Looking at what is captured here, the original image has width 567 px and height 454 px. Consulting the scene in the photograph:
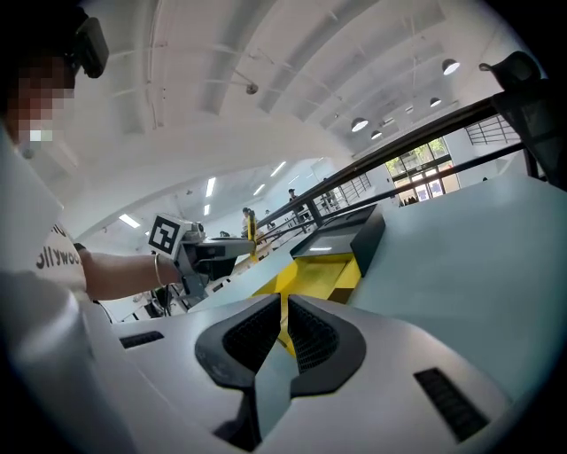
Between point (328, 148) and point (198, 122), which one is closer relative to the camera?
point (198, 122)

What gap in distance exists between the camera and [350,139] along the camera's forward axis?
521.0 centimetres

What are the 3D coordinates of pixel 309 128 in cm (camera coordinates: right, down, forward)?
(86.3, -340.4, 397.7)

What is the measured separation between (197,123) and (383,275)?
317.8 centimetres

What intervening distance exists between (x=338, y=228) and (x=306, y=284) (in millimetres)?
199

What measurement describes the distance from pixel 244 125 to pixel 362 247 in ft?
11.079

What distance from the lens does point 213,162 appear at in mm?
1989

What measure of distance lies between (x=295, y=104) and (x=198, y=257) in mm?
4468

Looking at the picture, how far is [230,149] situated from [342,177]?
2.352m

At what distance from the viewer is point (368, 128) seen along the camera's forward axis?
4357 mm

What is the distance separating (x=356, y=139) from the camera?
16.811 feet

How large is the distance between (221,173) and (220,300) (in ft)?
7.256

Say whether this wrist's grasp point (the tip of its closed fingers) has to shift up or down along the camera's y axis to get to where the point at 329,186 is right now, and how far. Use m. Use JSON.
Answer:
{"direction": "up", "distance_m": 0.309}

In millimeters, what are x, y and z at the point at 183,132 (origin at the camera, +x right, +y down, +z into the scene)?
(-1758, -1640, 1714)

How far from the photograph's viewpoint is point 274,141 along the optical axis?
295.2 centimetres

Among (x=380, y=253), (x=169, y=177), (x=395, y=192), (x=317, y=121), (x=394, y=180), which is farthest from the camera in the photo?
(x=394, y=180)

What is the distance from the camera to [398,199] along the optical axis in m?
5.666

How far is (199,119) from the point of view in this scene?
1894mm

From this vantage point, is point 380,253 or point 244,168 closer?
point 380,253

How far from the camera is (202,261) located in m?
0.216

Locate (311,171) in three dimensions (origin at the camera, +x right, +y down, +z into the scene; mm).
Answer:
(1098, -2259, 5207)

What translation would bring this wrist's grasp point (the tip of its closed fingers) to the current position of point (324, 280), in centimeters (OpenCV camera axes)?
(9.8, 7.1, 18.0)

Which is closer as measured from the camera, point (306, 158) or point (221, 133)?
point (221, 133)

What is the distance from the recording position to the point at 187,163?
5.645 feet

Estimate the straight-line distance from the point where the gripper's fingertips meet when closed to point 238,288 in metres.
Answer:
0.513

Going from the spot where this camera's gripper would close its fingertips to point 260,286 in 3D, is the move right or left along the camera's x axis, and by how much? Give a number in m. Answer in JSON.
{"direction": "left", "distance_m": 0.083}

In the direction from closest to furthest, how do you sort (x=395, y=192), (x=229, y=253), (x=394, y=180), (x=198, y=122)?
(x=229, y=253), (x=395, y=192), (x=198, y=122), (x=394, y=180)
